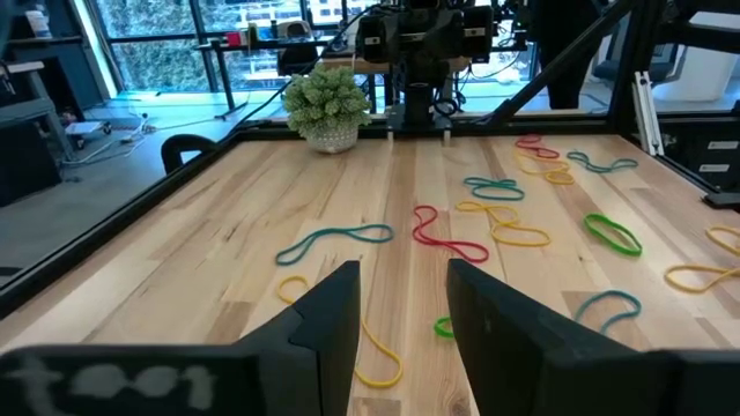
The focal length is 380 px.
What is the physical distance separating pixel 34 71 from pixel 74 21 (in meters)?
1.356

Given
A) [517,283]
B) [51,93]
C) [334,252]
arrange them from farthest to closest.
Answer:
[51,93]
[334,252]
[517,283]

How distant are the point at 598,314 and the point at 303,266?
0.263 meters

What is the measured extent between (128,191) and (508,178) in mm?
2975

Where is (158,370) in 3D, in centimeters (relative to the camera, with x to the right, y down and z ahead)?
(-2.0, 1.5, 3.4)

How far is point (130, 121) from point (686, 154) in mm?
4924

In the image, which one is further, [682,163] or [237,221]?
[682,163]

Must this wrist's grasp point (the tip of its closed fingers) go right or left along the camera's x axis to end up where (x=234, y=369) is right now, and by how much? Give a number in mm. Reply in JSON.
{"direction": "left", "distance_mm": 23}

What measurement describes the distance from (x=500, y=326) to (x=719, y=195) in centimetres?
54.1

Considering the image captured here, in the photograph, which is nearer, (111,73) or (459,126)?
(459,126)

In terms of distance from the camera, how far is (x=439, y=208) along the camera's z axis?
1.532 ft

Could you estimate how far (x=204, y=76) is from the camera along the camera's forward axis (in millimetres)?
4701

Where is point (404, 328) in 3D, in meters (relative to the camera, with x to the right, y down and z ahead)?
(0.025, 0.092, 0.296)

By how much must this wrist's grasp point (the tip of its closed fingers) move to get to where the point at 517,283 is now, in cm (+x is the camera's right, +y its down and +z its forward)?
(12.0, 4.5, 22.5)

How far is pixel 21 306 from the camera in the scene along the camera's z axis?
0.342 m

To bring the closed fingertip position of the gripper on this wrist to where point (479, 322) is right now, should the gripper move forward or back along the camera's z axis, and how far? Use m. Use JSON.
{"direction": "back", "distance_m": 0.028}

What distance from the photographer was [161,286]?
360 mm

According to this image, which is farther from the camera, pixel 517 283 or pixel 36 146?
pixel 36 146

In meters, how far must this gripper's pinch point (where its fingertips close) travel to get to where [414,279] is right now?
0.246

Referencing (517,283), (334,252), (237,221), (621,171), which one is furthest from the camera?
(621,171)

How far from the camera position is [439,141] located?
69.6cm

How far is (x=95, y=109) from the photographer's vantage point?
4301 millimetres

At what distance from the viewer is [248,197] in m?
0.529

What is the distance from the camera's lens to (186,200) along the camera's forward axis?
1.731 feet

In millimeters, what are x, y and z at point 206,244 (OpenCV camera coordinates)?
(-188, 37, 422)

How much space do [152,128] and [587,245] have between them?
4722mm

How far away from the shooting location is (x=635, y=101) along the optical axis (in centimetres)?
62.3
